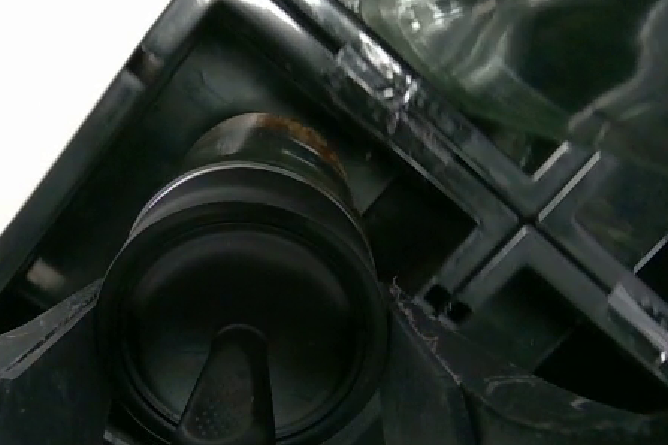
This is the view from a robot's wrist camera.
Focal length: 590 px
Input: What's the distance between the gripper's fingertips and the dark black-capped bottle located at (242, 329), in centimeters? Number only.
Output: 3.4
